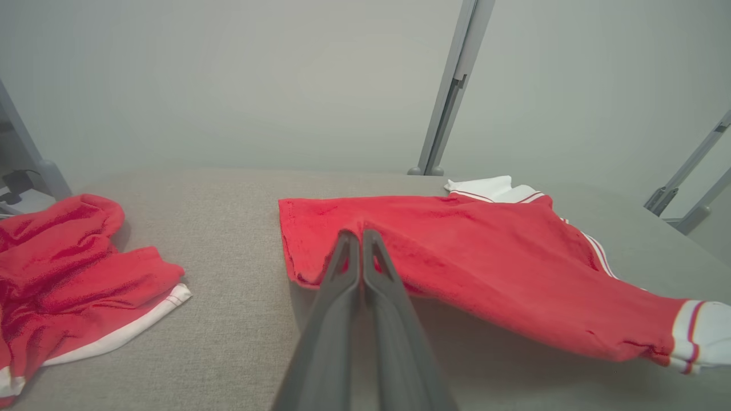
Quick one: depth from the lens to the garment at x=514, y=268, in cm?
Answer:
approx. 34.2 cm
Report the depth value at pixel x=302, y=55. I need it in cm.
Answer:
approx. 61.1 cm
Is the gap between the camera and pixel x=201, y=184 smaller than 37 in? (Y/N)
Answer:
Y
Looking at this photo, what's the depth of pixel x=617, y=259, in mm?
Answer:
approx. 402 mm
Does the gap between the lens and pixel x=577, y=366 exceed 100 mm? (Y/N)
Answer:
Y
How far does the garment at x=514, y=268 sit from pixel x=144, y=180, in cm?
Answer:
approx. 54.0 cm
